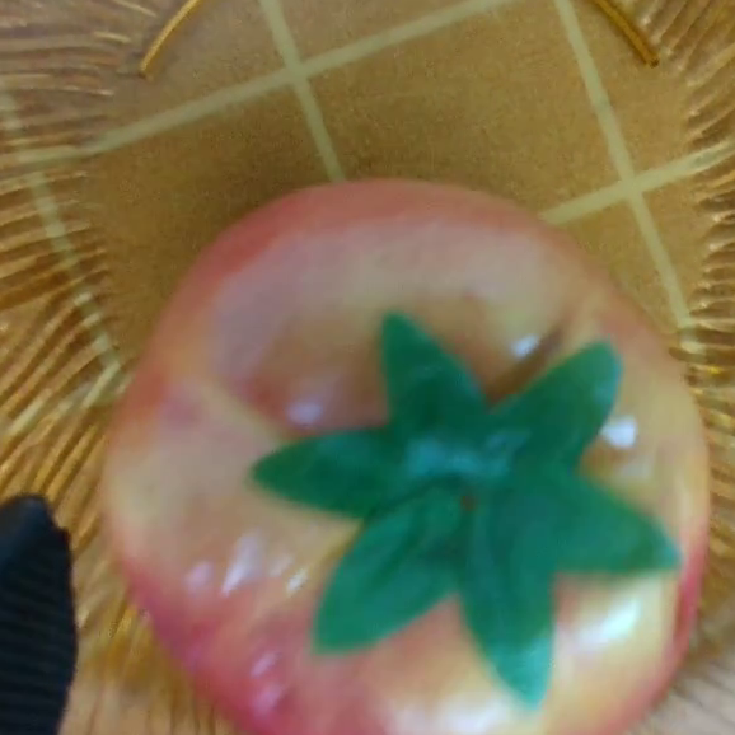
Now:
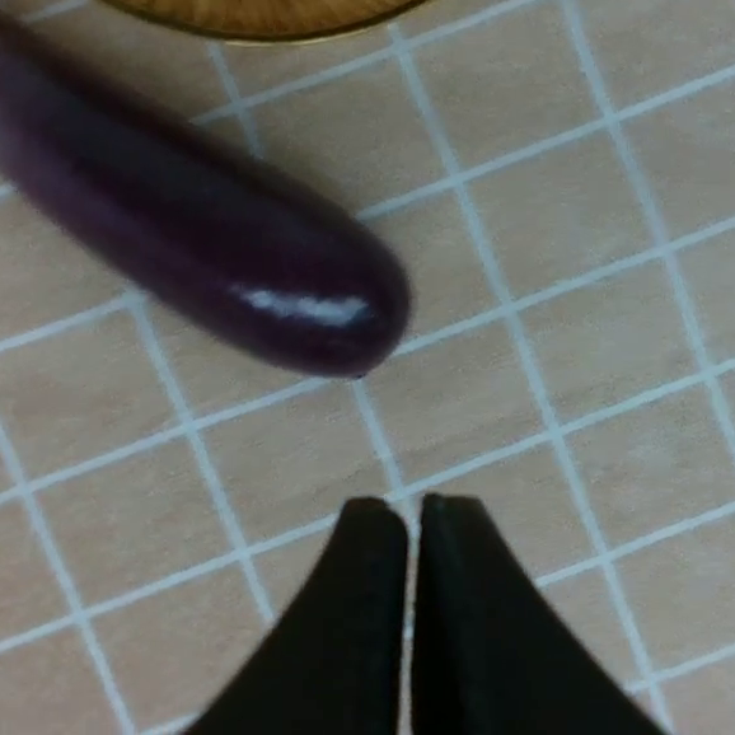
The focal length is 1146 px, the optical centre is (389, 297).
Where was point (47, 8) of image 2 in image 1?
out of view
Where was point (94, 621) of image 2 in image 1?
out of view
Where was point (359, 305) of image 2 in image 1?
out of view
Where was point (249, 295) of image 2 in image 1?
out of view
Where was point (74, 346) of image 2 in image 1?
out of view
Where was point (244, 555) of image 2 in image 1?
out of view
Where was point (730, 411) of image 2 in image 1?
out of view
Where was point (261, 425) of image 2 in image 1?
out of view
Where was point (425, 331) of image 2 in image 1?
out of view
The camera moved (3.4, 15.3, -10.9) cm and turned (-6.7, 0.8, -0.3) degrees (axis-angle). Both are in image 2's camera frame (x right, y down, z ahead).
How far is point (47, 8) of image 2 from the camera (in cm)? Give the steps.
In image 1: out of view, so can't triangulate
Estimated depth: about 30.2 cm
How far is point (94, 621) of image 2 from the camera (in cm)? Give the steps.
In image 1: out of view, so can't triangulate
Estimated depth: about 31.8 cm
